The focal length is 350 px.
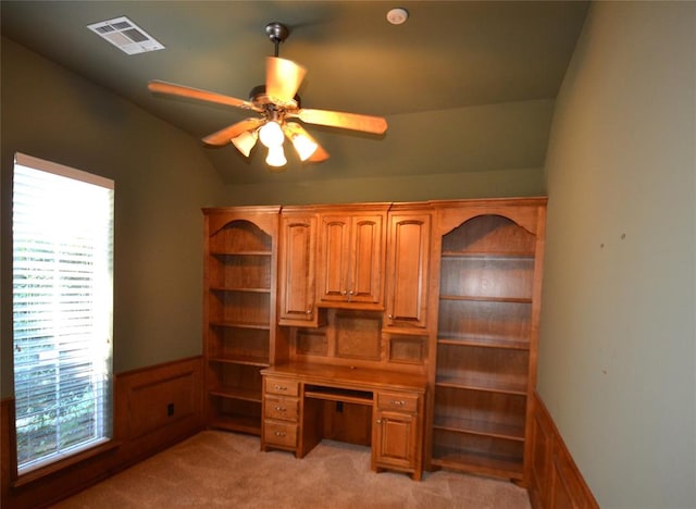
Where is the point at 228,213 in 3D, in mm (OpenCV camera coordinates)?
(-1227, -420, 3615)

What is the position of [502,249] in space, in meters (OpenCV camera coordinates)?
(1.38, -0.04, 3.12)

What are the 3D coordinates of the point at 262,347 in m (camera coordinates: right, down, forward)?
(-0.93, 1.02, 3.84)

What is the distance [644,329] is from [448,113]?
2.23m

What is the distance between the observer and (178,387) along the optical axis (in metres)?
3.37

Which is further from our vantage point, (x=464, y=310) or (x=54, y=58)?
(x=464, y=310)

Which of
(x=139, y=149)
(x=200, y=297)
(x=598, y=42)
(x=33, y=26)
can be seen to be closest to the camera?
(x=598, y=42)

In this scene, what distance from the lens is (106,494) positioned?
2.56 metres

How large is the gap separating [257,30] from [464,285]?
253cm

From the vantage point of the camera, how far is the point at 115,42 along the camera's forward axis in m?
2.13

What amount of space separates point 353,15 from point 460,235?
204cm

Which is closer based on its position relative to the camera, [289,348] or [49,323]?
[49,323]

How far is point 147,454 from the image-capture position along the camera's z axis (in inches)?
120

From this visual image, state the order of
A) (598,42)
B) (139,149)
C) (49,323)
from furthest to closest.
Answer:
(139,149)
(49,323)
(598,42)

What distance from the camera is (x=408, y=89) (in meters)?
2.54

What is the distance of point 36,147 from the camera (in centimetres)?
229

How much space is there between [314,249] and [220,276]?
49.2 inches

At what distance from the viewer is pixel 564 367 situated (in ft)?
6.38

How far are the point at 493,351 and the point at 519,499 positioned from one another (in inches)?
43.1

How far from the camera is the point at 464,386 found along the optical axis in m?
2.97

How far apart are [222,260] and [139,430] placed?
1739 mm

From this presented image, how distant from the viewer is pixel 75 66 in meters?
2.41

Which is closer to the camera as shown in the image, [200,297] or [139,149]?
[139,149]
